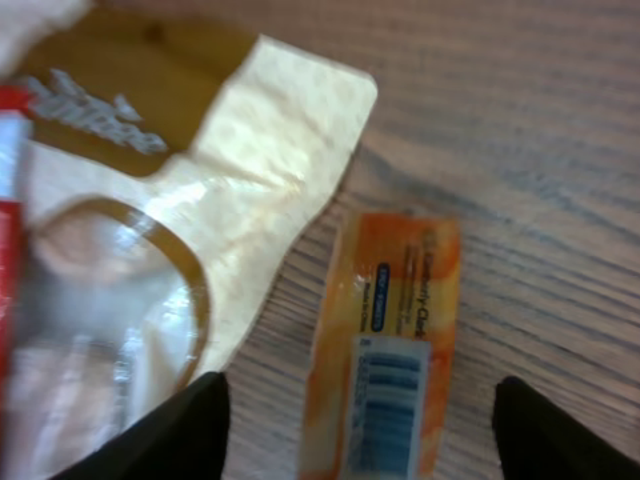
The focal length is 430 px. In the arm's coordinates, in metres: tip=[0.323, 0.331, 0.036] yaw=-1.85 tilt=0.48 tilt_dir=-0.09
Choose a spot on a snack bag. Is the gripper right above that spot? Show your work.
Snack bag: at (386, 328)
Going straight down, the gripper lands at: (364, 397)
Error right in the image ~ 0.006 m
Error up in the image ~ 0.016 m
Image right, in the arm's axes = (cos(yaw), sin(yaw)) = (cos(-1.85), sin(-1.85)) = (-0.276, -0.961)
Image up, in the arm's axes = (-sin(yaw), cos(yaw)) = (0.961, -0.276)
Move = error right * image right + error up * image up = 0.006 * (-0.276, -0.961) + 0.016 * (0.961, -0.276) = (0.014, -0.010) m
Target = tip + move = (0.323, 0.331) + (0.014, -0.010) = (0.337, 0.321) m
Distance to move = sqrt(0.014**2 + (-0.010)**2) = 0.017 m
Lined up (within 0.02 m)? 0.017 < 0.02, so yes
